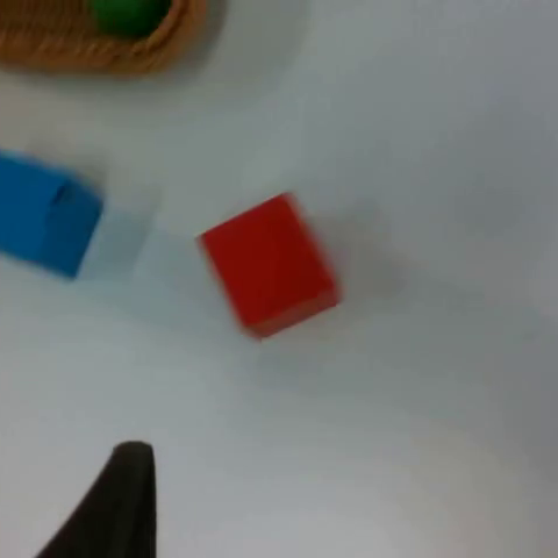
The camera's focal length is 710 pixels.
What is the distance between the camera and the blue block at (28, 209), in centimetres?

I'd estimate 34.7 centimetres.

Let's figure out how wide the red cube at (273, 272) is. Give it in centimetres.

That'd be about 4.5 centimetres.

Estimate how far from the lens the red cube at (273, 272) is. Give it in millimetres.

It's 314 millimetres away.

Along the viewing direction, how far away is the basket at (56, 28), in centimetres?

I'd estimate 41.0 centimetres.

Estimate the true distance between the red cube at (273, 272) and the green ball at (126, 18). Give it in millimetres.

roughly 155 millimetres

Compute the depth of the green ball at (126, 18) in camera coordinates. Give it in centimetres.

Close to 36.0 centimetres.

